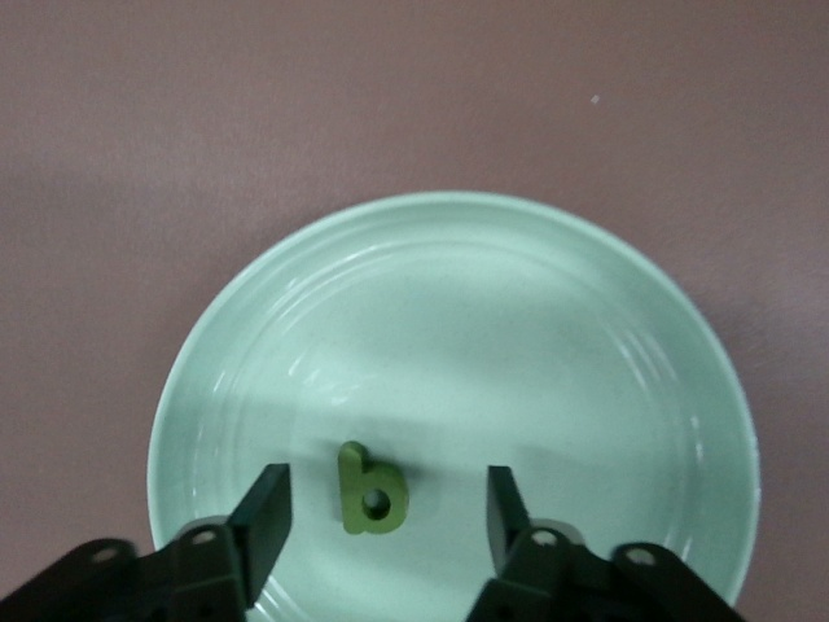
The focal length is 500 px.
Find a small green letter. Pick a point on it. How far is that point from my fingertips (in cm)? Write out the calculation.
Where the fingertips would meet: at (387, 506), depth ≈ 16.4 cm
Small green letter: at (372, 486), depth ≈ 17.7 cm
Forward = object depth - fingertip depth = 17.7 - 16.4 = 1.3 cm
Right of the fingertips ≈ -0.6 cm
Down from the fingertips ≈ -0.2 cm
Distance = sqrt(forward^2 + right^2 + down^2) = sqrt(1.3^2 + (-0.6)^2 + (-0.2)^2) = 1.4 cm
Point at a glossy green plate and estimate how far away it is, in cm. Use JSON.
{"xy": [459, 333], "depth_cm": 18.1}
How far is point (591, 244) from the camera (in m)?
0.16
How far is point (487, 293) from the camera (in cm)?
17.8
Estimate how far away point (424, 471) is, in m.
0.19
